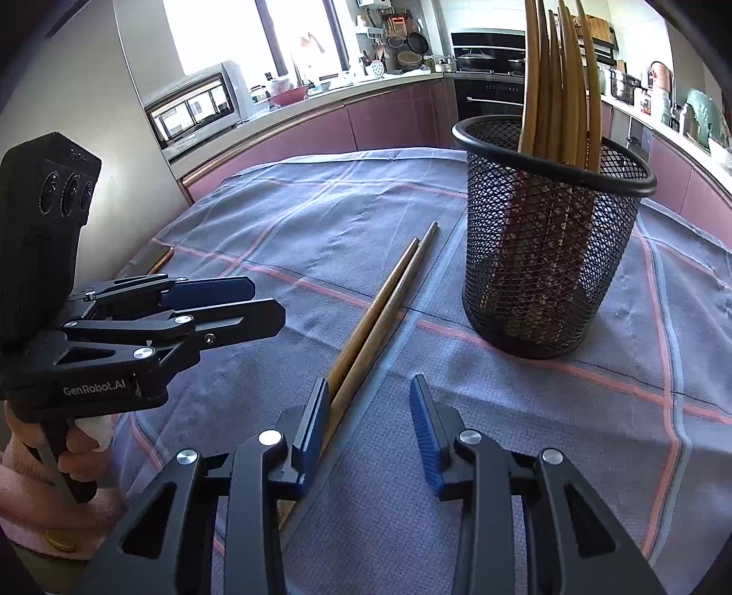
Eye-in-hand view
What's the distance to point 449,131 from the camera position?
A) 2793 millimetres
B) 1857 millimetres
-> B
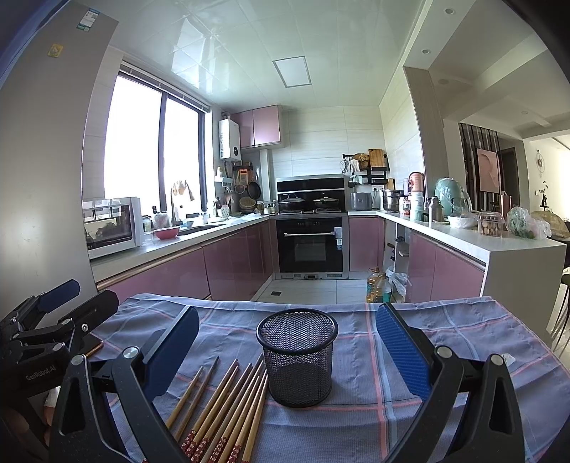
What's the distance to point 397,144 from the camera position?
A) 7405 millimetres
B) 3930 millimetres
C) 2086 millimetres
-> C
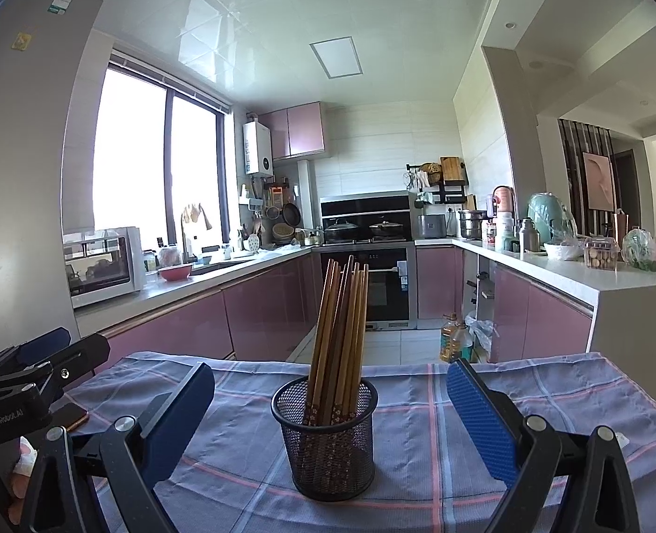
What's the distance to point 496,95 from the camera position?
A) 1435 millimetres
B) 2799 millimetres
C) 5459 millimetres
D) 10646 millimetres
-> A
